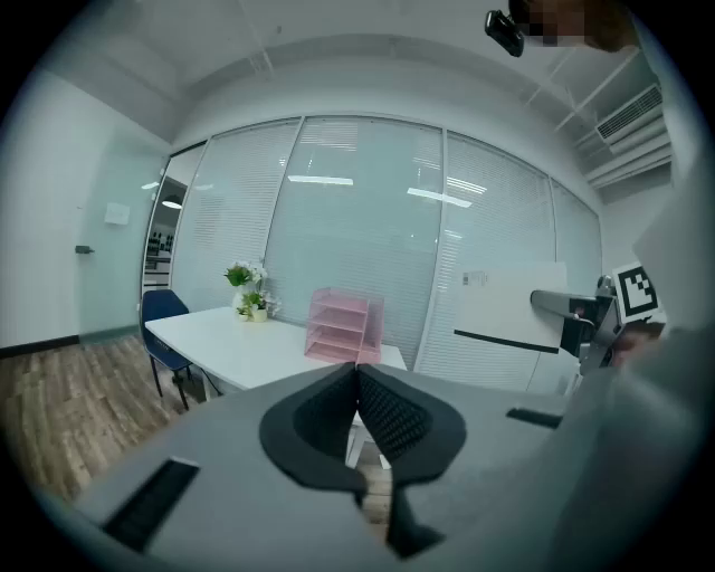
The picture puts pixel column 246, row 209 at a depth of 106.0 cm.
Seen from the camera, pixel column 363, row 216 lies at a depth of 99.1 cm.
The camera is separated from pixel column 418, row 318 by 96.7 cm.
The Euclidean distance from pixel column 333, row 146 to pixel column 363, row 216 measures 60.5 cm.
